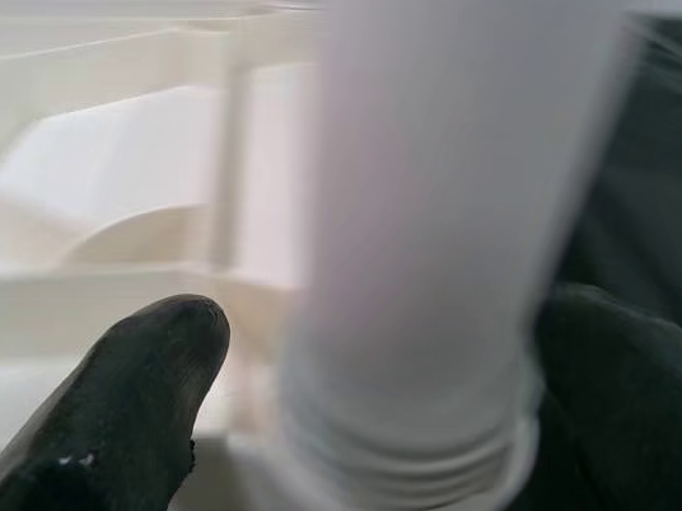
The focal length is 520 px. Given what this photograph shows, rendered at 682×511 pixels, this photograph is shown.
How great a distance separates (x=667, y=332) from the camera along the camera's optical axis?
7.8 centimetres

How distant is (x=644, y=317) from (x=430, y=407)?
0.120ft

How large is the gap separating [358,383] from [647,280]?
0.173 metres

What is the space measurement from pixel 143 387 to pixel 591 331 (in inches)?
2.52

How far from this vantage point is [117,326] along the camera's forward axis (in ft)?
0.252

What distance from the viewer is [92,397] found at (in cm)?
6.0

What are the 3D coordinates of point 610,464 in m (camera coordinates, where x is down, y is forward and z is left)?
(0.032, 0.079, -0.041)

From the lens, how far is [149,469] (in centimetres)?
7.6

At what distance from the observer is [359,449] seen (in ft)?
0.255

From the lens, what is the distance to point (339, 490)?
7.9 cm

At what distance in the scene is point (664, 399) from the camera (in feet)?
0.218

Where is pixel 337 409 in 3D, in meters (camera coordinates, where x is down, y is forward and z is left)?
(0.023, 0.078, 0.000)

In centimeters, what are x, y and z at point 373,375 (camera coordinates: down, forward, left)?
(1.7, 7.4, -0.5)

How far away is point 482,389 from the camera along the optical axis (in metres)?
0.082

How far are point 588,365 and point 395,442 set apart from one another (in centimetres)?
3.1

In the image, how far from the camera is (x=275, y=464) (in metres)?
0.087

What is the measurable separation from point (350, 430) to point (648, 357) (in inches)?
1.71
